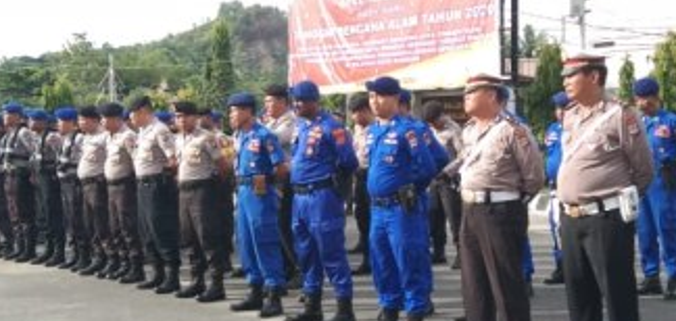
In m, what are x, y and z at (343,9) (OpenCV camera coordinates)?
(0.11, -3.12, 20.00)

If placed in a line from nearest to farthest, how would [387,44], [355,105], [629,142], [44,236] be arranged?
1. [629,142]
2. [355,105]
3. [44,236]
4. [387,44]

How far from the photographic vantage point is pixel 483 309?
592 centimetres

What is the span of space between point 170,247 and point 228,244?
61 cm

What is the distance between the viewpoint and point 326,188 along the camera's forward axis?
7.18m

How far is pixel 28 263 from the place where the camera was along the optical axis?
445 inches

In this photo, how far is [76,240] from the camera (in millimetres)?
10588

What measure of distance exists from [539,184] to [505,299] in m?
0.70

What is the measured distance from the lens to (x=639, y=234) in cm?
824

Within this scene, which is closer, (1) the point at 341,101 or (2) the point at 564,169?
(2) the point at 564,169

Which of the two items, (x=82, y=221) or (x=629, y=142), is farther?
(x=82, y=221)

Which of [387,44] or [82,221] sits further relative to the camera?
[387,44]

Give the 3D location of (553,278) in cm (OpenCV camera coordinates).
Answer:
(203, 111, 905)

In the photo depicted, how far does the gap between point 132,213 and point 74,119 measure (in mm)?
1911

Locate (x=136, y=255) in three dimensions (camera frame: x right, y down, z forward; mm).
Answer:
(-1957, 924, 9520)

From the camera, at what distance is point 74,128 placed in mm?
10826

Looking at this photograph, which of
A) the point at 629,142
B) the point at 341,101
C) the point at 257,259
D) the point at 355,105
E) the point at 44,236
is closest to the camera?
the point at 629,142

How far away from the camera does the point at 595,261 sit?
5027mm

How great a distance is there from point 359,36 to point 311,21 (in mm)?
1819

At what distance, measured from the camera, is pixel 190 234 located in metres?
8.63

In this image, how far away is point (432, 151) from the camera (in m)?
7.07

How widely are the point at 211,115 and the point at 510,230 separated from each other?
17.6 ft

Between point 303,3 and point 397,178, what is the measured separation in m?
15.2
